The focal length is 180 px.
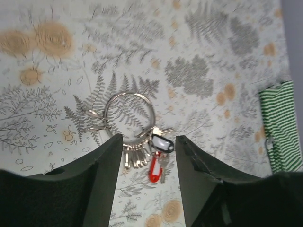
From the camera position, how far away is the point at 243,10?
48.6 cm

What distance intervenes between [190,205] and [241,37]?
49.7 centimetres

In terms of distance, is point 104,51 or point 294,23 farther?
point 294,23

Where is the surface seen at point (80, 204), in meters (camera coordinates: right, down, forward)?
(-0.025, 0.030, 0.062)

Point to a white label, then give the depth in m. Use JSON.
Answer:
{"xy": [162, 143], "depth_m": 0.302}

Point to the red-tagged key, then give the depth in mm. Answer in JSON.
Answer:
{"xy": [154, 170], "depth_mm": 294}

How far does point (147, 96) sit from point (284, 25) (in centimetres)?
66.3

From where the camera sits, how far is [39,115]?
213 mm

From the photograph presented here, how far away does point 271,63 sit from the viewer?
0.559m

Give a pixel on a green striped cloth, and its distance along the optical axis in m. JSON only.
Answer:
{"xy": [281, 128], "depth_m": 0.548}

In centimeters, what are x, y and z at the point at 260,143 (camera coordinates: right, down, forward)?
(29.0, 7.4, 49.0)

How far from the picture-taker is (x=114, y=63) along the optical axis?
0.883 ft

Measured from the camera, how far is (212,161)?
0.296ft

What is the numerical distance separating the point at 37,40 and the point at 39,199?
9.07 inches

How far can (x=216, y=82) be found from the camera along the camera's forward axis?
39.9cm

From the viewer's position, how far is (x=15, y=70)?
0.664 ft

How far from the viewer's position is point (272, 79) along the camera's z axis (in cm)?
55.4

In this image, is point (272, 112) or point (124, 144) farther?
point (272, 112)

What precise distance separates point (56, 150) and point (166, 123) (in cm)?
17.3

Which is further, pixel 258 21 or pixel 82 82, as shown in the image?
pixel 258 21
